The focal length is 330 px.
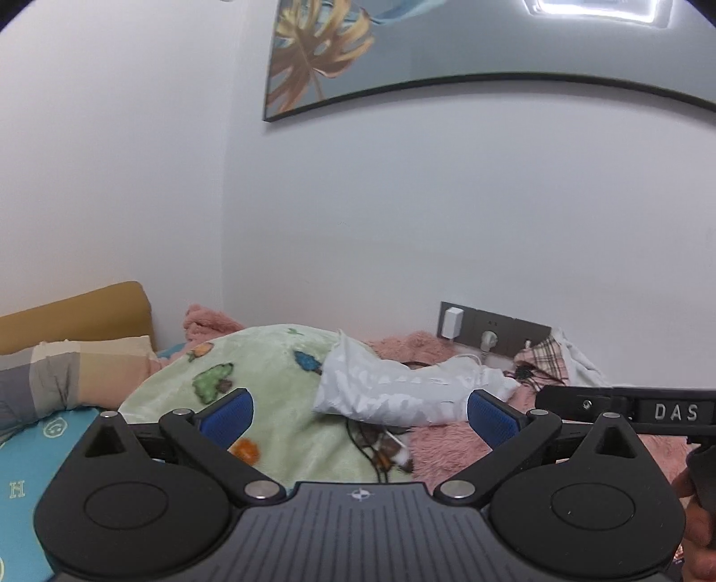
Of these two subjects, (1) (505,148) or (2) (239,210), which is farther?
(2) (239,210)

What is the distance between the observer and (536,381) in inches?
17.78

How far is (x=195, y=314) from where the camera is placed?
2.940ft

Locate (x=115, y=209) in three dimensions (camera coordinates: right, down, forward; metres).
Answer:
(-0.880, -0.332, 0.880)

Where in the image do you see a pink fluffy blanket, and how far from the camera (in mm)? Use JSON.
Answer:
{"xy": [447, 439], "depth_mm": 407}

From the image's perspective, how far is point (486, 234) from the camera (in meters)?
0.65

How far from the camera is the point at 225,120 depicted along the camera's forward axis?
1103 millimetres

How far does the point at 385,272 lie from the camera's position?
0.81m

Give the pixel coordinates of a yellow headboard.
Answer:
[79, 308]

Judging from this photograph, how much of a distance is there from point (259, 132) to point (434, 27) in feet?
2.26

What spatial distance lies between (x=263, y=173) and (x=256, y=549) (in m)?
1.13

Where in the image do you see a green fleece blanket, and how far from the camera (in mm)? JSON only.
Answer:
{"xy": [268, 379], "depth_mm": 497}

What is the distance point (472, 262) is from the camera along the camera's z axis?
0.68 m

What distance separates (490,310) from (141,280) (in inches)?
45.23

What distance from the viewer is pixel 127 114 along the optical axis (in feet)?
2.64

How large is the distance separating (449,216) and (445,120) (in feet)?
0.72

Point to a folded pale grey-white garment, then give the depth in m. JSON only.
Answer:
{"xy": [403, 390], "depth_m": 0.447}

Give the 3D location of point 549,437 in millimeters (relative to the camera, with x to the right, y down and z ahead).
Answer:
(49, 36, 74)

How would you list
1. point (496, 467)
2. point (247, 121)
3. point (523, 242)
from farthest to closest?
point (247, 121) > point (523, 242) > point (496, 467)

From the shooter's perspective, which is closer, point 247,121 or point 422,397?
point 422,397

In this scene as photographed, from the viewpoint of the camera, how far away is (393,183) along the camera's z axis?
0.75m
